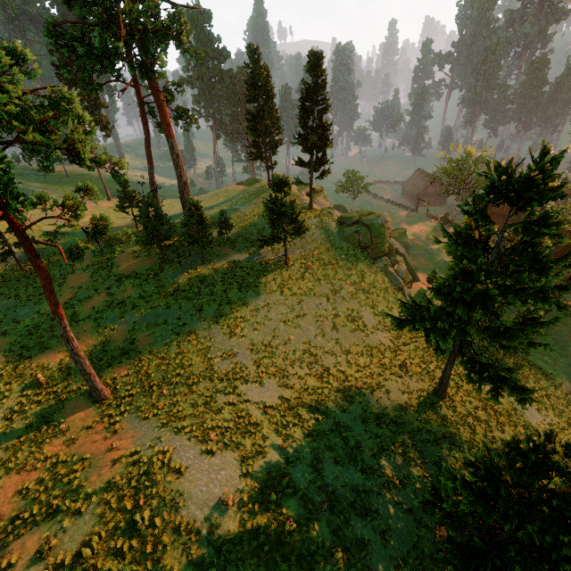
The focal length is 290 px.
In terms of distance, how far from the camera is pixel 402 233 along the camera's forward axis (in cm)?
4788

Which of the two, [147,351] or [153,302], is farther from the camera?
[153,302]

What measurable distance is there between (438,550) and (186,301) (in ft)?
67.3

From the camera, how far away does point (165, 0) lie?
21859mm

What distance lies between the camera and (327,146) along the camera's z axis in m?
33.6

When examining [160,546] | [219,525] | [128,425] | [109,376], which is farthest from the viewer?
[109,376]

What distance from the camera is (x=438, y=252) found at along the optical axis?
5456 centimetres

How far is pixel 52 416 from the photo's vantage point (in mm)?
16125

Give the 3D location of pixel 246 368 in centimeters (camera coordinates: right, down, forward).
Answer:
(-263, 566, 1938)

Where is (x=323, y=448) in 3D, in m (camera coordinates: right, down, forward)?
(1.91, 8.22, 14.41)

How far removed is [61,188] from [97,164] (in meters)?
59.0

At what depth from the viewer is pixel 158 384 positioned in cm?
1788

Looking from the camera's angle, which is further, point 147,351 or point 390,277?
point 390,277

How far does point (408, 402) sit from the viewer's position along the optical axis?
65.6ft

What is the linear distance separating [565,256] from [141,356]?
2435 centimetres

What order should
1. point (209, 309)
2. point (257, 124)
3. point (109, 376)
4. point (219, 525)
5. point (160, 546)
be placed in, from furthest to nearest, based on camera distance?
1. point (257, 124)
2. point (209, 309)
3. point (109, 376)
4. point (219, 525)
5. point (160, 546)

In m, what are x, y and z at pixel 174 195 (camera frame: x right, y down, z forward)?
(-27.94, -22.55, 71.81)

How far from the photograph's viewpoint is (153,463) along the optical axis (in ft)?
38.2

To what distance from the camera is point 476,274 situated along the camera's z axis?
1391 centimetres

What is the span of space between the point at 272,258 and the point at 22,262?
83.5 ft

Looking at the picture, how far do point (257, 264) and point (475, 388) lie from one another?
2125 centimetres

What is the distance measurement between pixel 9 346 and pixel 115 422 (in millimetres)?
12079

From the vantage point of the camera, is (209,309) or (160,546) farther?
(209,309)
